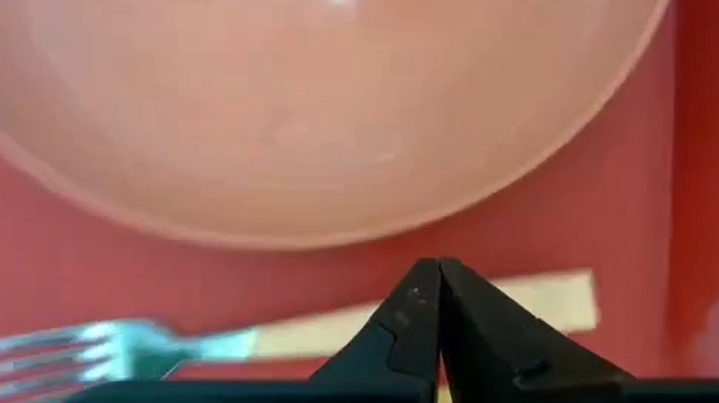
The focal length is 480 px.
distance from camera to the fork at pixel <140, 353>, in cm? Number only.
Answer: 17.7
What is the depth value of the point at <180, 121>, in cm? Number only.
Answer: 18.5
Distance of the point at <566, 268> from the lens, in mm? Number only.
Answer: 174
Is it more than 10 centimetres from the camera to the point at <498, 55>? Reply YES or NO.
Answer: YES.
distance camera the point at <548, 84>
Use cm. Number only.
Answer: 15.9
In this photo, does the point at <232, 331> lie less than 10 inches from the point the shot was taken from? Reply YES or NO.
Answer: YES.
